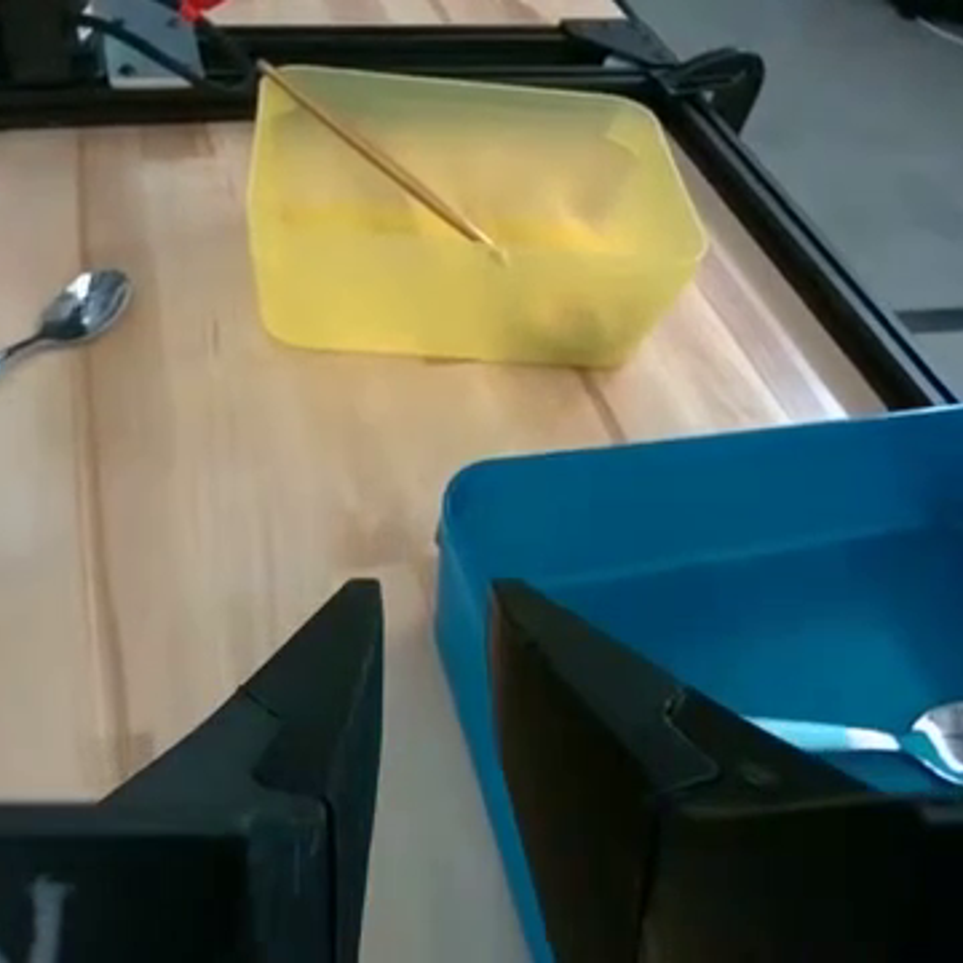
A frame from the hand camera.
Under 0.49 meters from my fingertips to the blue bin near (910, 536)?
Yep
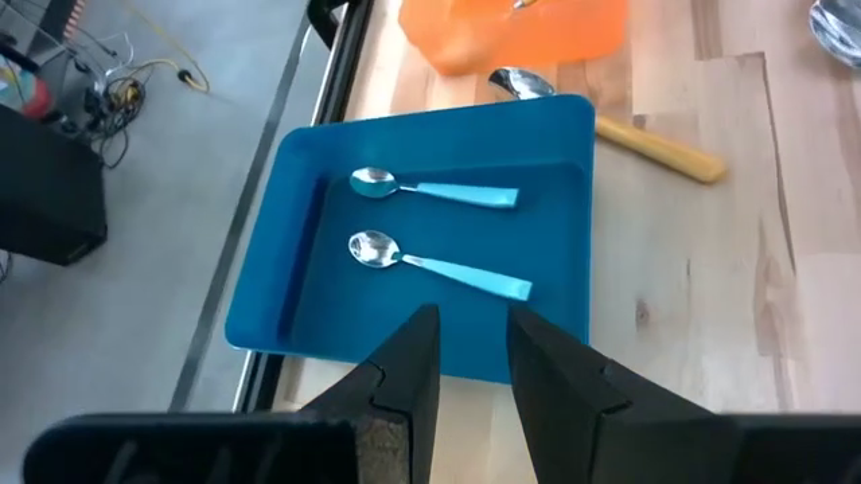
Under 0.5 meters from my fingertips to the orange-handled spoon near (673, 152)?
Yep
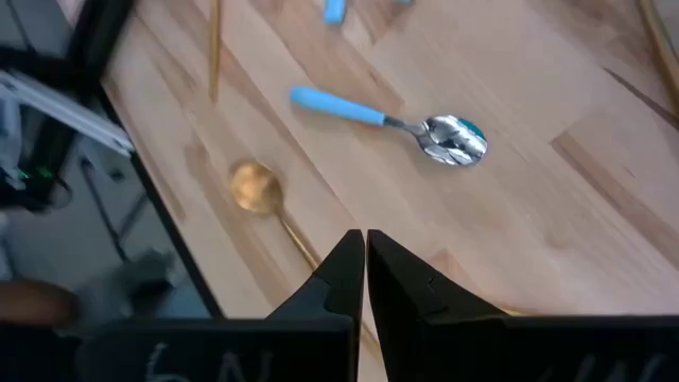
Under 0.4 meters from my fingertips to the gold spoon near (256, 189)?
Yep
